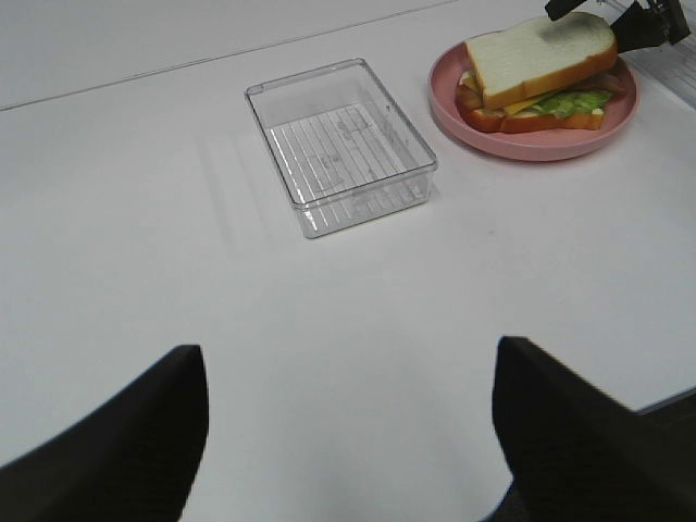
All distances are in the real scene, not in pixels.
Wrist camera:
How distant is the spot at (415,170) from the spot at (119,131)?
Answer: 13.7 inches
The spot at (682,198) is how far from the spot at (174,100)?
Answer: 21.2 inches
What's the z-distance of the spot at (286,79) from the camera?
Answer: 22.1 inches
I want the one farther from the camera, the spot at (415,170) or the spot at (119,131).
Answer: The spot at (119,131)
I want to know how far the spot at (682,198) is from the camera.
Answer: 19.0 inches
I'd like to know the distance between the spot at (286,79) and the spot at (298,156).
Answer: 3.2 inches
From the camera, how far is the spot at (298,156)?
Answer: 21.8 inches
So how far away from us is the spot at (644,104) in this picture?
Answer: 22.5 inches
